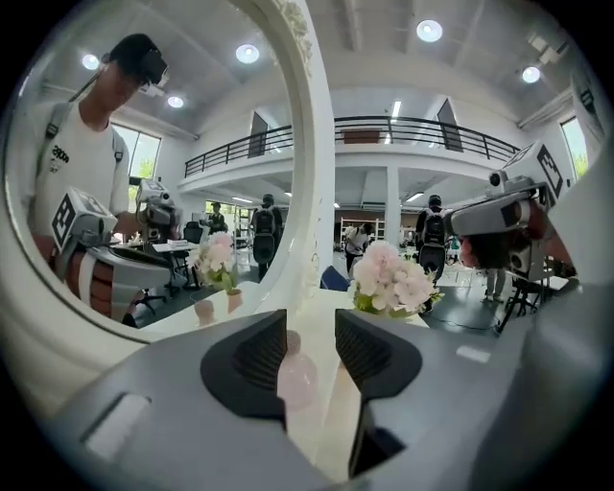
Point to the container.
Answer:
[299,373]

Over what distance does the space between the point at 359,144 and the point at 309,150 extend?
2.867m

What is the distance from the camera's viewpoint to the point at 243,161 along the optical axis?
2968 millimetres

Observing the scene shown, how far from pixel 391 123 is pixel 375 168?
1333 millimetres

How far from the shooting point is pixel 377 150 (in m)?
2.337

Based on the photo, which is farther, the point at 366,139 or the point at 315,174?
the point at 366,139

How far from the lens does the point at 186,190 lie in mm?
3652

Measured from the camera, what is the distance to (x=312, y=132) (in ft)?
1.069

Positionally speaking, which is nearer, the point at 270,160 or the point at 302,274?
the point at 302,274

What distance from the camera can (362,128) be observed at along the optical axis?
8.365 ft

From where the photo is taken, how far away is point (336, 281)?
2.950 ft

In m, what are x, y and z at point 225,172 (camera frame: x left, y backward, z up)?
(2.112, -3.191, 1.840)

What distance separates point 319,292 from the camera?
0.528 metres

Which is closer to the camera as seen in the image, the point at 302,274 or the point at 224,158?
the point at 302,274

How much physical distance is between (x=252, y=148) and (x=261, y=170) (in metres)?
0.770

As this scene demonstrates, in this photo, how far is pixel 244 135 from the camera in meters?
2.987

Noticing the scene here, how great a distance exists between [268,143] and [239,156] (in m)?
0.830

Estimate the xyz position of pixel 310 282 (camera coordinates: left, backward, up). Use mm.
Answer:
(-5, -400, -109)
